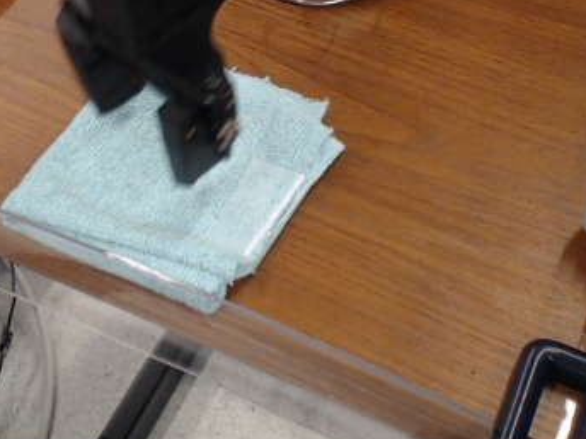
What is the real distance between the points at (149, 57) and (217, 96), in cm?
3.2
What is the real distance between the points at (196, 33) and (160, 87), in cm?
2.8
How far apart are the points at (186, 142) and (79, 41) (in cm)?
6.6
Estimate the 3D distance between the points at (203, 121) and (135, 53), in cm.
3.5
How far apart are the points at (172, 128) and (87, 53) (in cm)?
6.2
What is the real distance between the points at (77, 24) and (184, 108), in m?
0.07
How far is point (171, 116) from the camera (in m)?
0.37
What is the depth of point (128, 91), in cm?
44.7
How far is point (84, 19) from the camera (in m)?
0.41
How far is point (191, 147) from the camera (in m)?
0.38
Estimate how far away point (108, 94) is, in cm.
43.9
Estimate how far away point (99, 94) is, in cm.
43.5
